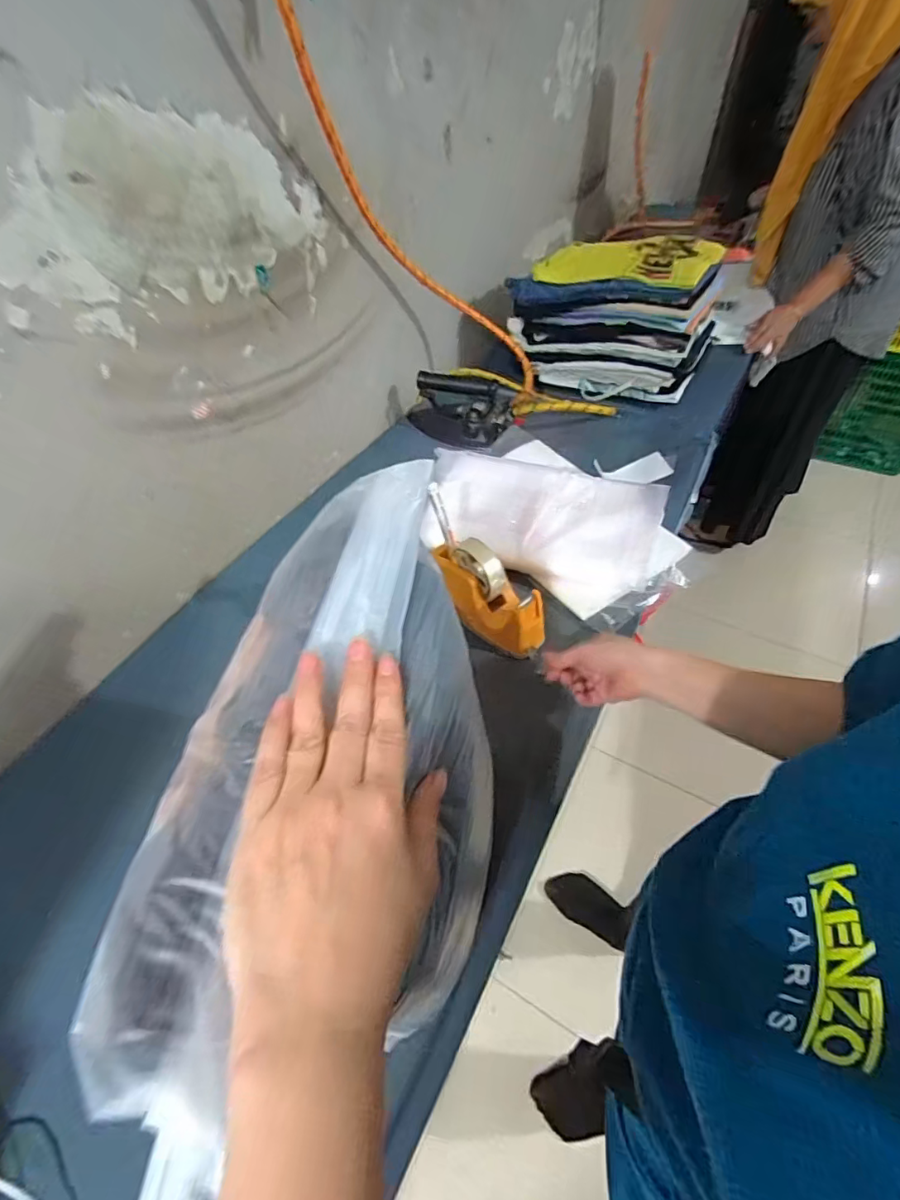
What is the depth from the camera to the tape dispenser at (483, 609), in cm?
69.2
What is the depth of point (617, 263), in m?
1.01
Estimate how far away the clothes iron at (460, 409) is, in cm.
101.5
